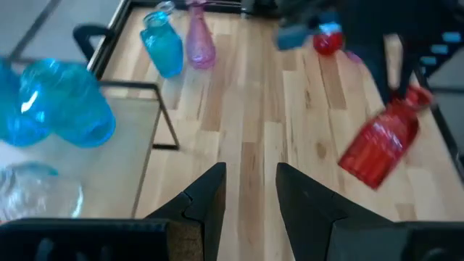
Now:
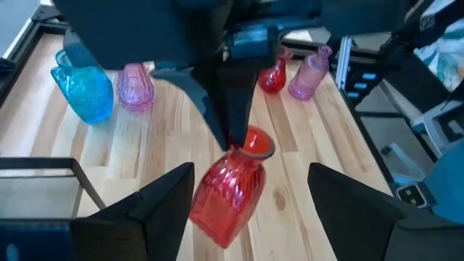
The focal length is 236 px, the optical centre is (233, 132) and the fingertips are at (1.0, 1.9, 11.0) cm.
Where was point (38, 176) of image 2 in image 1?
[133, 98]
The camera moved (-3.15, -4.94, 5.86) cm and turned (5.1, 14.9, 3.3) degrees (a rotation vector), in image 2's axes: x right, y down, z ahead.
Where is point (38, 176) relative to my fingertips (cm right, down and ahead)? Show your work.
Match in image 1: (133, 98)
Lens distortion: small
Without the rotation = (133, 98) rotated by (-5.1, -14.9, -3.3) degrees = (49, 124)
Disparity in y = 124 − 176 = -52 px
Pixels from centre = 124 − 132 = -8 px
Depth = (focal length × move down − pixels from centre × move ahead) / disparity = (236 × (-4.94) − (-8) × 5.86) / (-52) = (-1165.84 − (-46.88)) / (-52) = -1118.96 / (-52) = 21.5 cm
Right of the camera ≈ -18.0 cm
Down from the camera ≈ 4.1 cm
From the fingertips = (right, down, depth) − fingertips = (-18.0, 4.1, 21.5) − (1.0, 1.9, 11.0) = (-19.0, 2.2, 10.5) cm
If I closed now, would that point be between the fingertips? no
